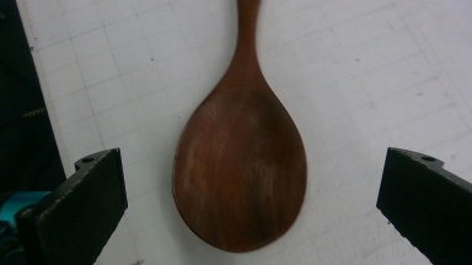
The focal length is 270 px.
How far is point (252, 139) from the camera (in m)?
0.15
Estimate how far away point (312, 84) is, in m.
0.17
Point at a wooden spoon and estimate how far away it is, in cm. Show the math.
Location: (241, 166)
Edge pixels: (186, 126), (295, 126)
Span in pixels = 295 - 186 = 109 px
Actual span ~ 6.1 cm
Distance = focal length * actual span / span in pixels = 270 * 6.1 / 109 = 15.1 cm
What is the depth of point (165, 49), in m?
0.18
